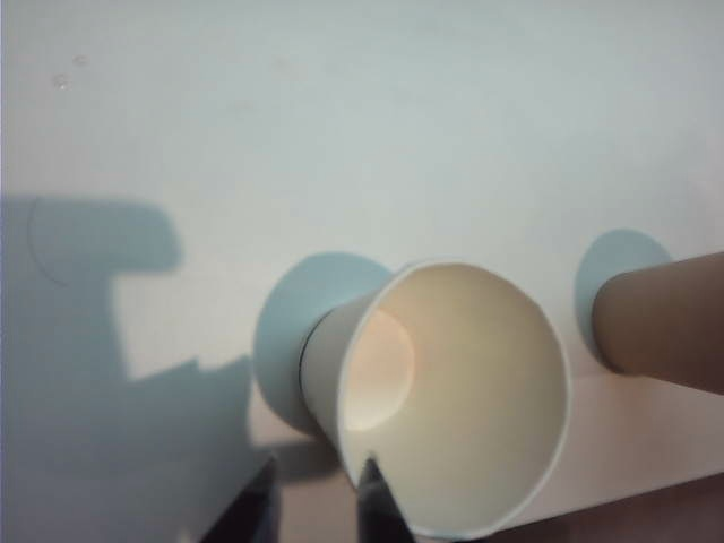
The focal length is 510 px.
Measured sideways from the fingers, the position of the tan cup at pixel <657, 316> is 13 cm right.
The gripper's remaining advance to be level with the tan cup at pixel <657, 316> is 12 cm.
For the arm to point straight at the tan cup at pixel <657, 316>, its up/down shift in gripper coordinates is 4 cm down.
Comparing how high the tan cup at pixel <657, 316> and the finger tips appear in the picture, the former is higher.
